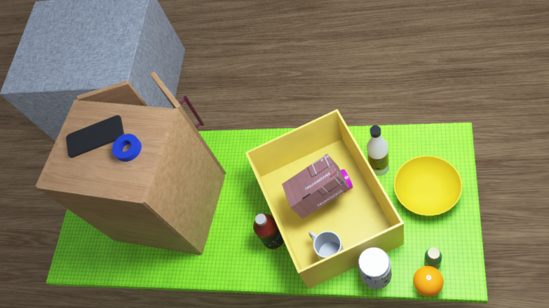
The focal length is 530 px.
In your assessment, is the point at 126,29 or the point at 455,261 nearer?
the point at 455,261

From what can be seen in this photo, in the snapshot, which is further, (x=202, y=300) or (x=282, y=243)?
(x=202, y=300)

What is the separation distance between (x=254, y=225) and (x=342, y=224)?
0.883 feet

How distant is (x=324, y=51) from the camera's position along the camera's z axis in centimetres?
271.4

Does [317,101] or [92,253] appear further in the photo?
[317,101]

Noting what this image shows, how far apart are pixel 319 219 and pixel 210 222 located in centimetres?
34.1

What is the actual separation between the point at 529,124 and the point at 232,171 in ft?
4.47

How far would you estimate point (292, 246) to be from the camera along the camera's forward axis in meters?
1.58

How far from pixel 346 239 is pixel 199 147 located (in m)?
0.50

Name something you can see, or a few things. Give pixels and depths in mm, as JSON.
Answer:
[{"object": "bottle", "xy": [268, 231], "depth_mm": 1491}, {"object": "box", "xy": [315, 186], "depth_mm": 1475}, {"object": "jar", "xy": [375, 268], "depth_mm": 1382}]

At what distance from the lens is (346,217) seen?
159.0 centimetres

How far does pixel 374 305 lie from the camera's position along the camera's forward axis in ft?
6.83

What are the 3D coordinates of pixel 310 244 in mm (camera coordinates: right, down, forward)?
(108, 268, 1575)

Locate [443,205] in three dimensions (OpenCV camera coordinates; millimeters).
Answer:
(485, 148, 1531)

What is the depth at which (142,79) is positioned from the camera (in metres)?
2.43

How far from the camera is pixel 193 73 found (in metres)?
2.84

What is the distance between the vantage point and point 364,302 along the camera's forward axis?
6.882 feet

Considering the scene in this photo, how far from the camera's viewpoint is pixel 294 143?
162.8 cm
